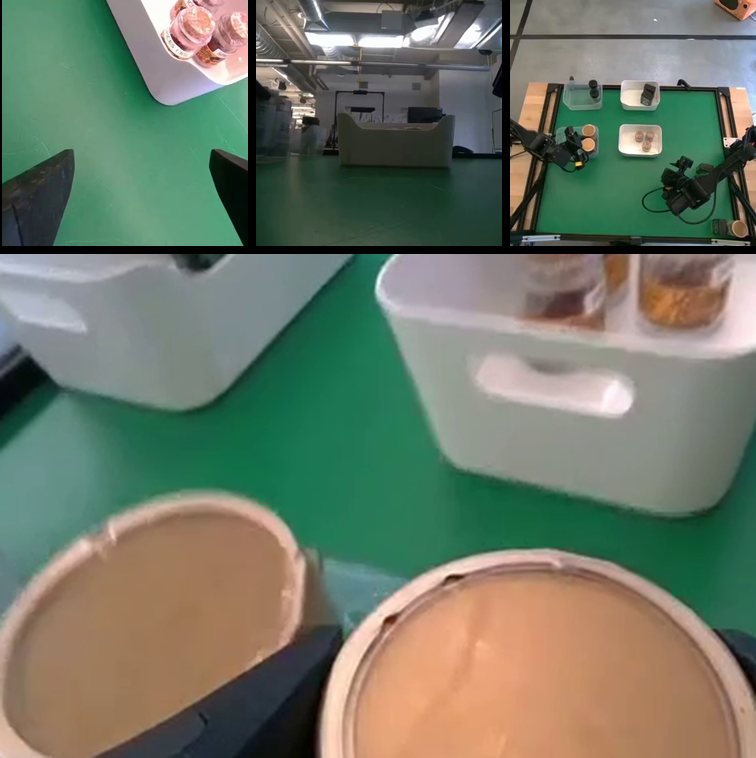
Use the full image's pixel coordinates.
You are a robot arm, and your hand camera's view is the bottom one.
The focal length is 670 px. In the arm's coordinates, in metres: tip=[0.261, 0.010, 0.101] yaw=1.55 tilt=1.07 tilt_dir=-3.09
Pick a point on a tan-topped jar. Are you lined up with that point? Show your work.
Tan-topped jar: at (543, 728)
Where the gripper would land if it went straight down: (509, 661)
Offset right in the picture ≈ 0.004 m
Offset up in the picture ≈ -0.019 m
Picture right, in the arm's axes = (cos(yaw), sin(yaw)) = (cos(1.55), sin(1.55)) = (0.021, 1.000)
Picture up, in the arm's axes = (-sin(yaw), cos(yaw)) = (-1.000, 0.021)
Move = offset right · picture right + offset up · picture up = 0.004 · (0.021, 1.000) + (-0.019) · (-1.000, 0.021) = (0.019, 0.004) m
Target = tip + move = (0.261, 0.010) + (0.019, 0.004) = (0.280, 0.014) m
Distance to move = √(0.019² + 0.004²) = 0.019 m
Lined up (within 0.02 m)? 0.019 < 0.02, so yes
